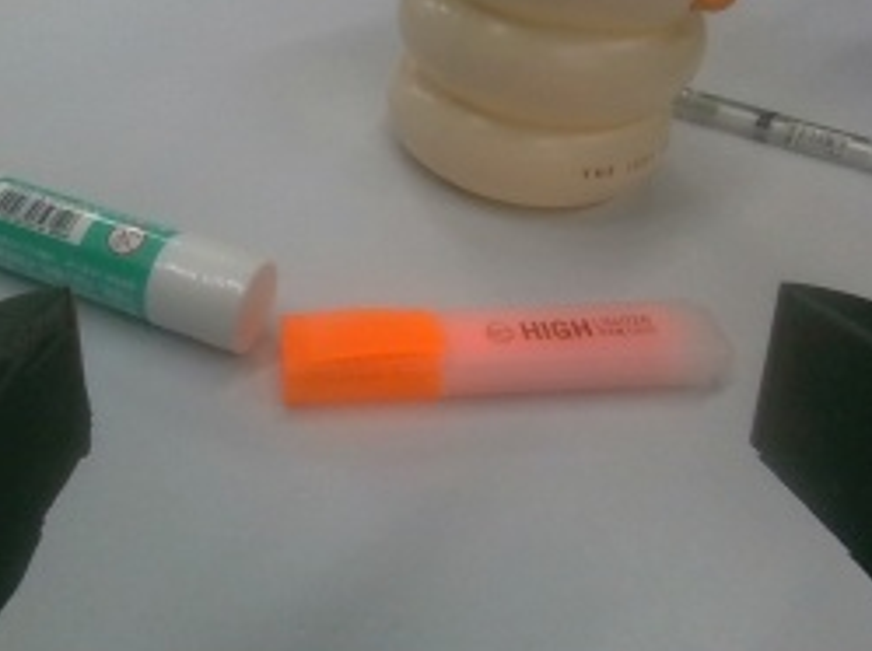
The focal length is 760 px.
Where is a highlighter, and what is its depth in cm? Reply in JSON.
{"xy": [369, 355], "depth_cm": 18.6}
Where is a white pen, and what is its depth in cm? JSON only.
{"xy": [709, 110], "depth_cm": 31.3}
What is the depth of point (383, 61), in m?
0.334
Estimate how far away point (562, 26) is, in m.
0.215
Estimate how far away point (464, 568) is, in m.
0.161
